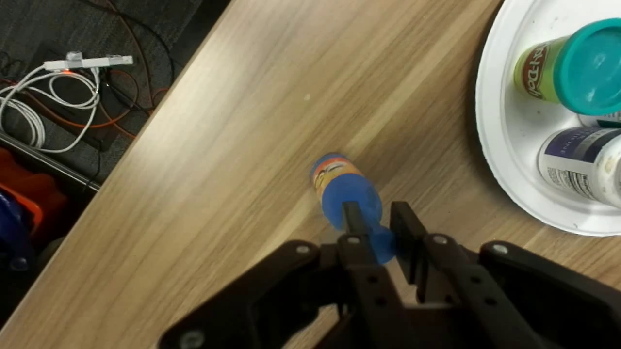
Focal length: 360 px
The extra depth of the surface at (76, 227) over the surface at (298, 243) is 14.2 cm.
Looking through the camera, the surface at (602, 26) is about 18.7 cm away.
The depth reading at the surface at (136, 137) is 24.8 cm.
